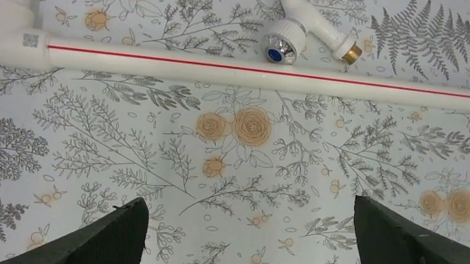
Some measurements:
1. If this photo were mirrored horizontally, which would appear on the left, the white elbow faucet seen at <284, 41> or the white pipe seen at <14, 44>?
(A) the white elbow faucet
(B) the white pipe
(A)
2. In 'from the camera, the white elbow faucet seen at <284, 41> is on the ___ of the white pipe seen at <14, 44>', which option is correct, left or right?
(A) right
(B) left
(A)
